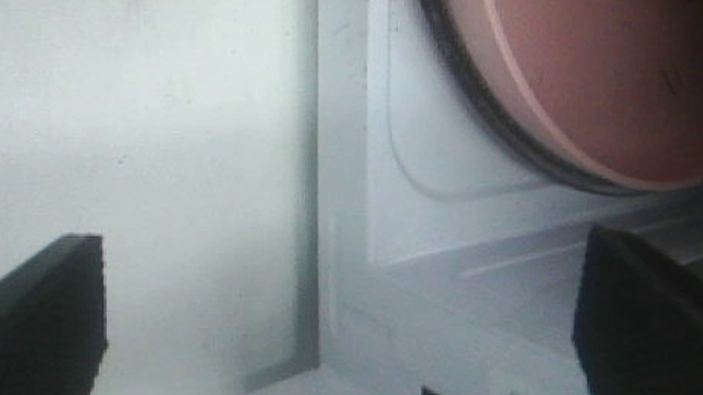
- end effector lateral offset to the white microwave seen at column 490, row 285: 4 centimetres to the right
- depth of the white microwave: 22 centimetres
